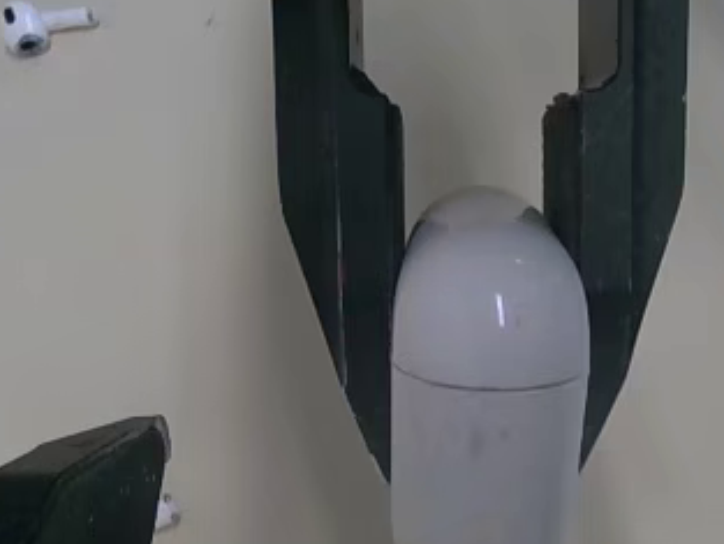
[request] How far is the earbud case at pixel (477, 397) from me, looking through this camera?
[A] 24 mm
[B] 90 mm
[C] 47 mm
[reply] B
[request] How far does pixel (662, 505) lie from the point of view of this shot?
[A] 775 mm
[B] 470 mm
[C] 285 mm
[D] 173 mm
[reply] D
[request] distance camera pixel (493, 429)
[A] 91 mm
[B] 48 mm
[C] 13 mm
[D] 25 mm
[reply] A
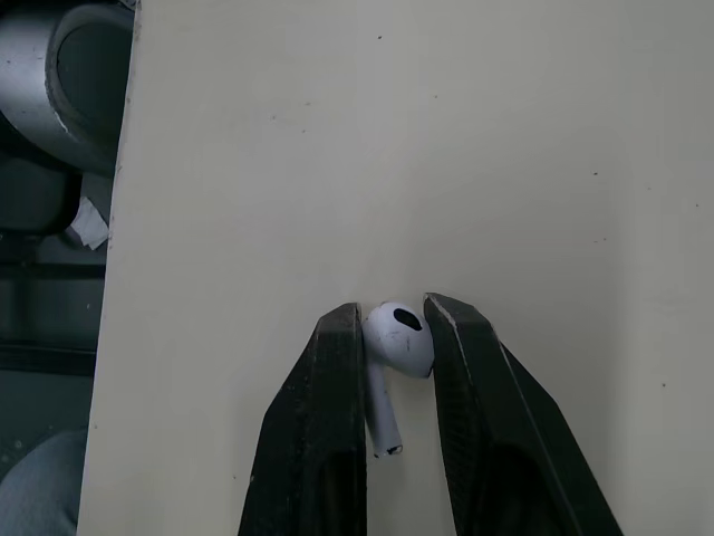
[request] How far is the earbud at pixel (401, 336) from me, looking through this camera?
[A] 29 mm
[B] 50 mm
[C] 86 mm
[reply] C
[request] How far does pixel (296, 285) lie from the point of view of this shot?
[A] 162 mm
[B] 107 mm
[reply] B
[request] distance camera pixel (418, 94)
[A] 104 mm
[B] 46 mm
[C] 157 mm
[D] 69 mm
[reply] A
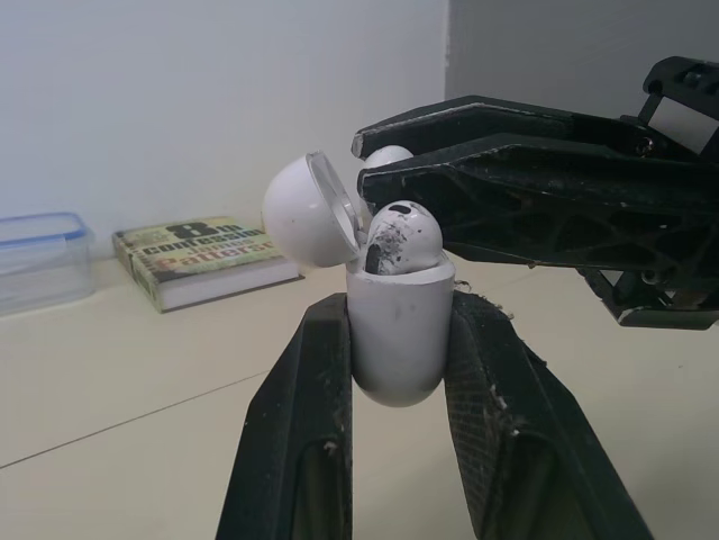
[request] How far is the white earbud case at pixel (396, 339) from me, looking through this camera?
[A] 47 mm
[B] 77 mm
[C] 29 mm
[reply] B
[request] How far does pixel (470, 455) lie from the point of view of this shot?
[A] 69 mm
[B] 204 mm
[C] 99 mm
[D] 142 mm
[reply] A
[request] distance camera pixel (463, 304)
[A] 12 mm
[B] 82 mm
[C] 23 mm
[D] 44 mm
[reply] B
